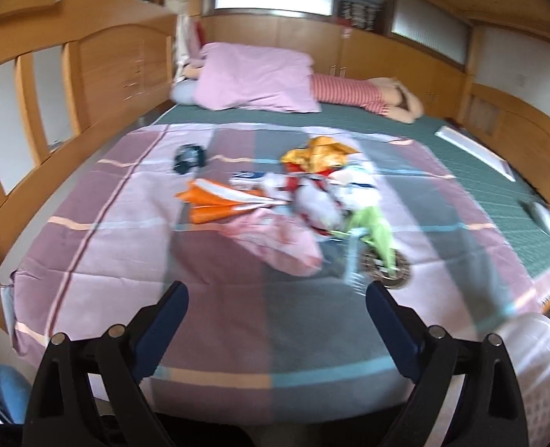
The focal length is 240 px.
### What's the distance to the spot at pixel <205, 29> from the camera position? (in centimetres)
99.2 centimetres

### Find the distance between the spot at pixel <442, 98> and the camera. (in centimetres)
124.6 centimetres

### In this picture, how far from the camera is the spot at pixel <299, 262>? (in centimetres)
23.1 centimetres

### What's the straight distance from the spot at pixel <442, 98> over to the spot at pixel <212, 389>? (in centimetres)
202.6 centimetres

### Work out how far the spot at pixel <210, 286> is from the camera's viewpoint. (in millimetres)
257 millimetres

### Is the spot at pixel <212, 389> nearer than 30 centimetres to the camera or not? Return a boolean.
true

